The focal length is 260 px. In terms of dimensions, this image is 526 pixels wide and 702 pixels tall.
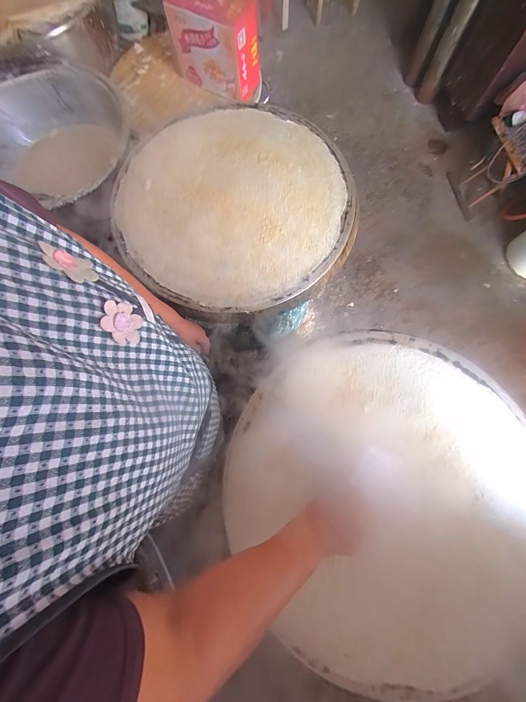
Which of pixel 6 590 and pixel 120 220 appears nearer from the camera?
pixel 6 590

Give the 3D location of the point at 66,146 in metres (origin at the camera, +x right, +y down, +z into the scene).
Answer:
(-0.751, -0.782, 0.976)

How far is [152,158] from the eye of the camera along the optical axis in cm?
66.3

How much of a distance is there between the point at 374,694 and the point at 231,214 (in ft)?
3.204

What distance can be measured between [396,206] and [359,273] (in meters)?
0.501

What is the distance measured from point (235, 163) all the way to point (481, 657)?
112.7 cm

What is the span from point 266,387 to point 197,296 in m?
0.275

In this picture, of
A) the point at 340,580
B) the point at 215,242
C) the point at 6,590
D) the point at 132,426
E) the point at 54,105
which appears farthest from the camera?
the point at 54,105

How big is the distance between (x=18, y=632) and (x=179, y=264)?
624 mm

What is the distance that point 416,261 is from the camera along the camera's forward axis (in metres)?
1.428

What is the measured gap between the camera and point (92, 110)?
91.9 cm

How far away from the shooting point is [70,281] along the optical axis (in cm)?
21.0

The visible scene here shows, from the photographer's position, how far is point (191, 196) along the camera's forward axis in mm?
655

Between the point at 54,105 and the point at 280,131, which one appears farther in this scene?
the point at 54,105

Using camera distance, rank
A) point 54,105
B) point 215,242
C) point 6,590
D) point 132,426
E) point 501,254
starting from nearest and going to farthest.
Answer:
1. point 6,590
2. point 132,426
3. point 215,242
4. point 54,105
5. point 501,254

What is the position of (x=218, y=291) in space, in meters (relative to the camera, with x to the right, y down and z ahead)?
(-0.108, -0.144, 0.617)

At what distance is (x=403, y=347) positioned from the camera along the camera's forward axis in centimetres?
55.6

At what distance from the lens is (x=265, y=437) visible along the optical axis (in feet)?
1.703

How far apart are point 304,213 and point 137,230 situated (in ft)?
1.401

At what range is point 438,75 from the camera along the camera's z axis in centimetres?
144.7

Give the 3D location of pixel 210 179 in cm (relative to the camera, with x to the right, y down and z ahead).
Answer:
(-13.4, -43.8, 65.3)

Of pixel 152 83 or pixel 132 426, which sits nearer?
pixel 132 426

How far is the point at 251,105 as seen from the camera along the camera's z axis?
0.736 meters
